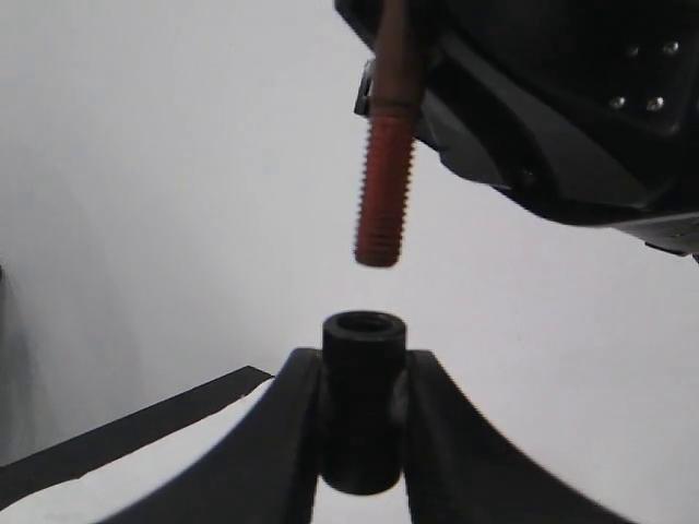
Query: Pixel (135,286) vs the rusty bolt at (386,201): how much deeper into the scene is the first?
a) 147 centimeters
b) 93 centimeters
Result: b
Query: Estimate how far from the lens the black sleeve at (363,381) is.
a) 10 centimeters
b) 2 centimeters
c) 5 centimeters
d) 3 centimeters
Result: a
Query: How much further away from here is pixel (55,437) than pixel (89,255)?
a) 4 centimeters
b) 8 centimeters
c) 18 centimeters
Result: c
